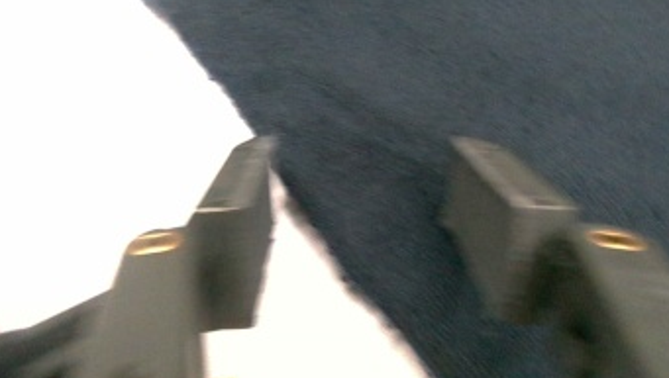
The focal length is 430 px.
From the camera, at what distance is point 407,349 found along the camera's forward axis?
4.15 inches

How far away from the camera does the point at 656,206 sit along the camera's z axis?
4.96 inches

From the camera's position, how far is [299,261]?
4.65 inches

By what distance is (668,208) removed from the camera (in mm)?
126

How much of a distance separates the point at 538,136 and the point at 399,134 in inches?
1.88

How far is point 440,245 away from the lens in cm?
11.6

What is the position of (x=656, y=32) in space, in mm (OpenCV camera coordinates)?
(129, -63, 168)

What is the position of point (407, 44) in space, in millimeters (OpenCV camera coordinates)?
(28, -55, 162)

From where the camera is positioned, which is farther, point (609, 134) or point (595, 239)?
point (609, 134)

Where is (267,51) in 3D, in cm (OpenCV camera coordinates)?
(-2.5, -5.1, 15.9)

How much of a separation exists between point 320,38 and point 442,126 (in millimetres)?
59

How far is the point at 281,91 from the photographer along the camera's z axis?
0.491ft

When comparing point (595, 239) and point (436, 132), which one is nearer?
point (595, 239)

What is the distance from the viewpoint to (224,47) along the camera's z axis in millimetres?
160

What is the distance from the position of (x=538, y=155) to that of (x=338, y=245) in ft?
0.236

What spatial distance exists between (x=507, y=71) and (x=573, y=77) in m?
0.025

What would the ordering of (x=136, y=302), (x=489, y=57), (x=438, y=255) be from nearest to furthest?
(x=136, y=302) → (x=438, y=255) → (x=489, y=57)

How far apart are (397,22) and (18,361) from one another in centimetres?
15.5

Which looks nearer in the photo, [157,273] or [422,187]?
[157,273]

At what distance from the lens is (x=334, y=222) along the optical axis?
12.2 centimetres

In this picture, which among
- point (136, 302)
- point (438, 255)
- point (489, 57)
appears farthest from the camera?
point (489, 57)

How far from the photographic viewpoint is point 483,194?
9.0 cm

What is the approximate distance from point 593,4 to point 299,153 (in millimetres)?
140
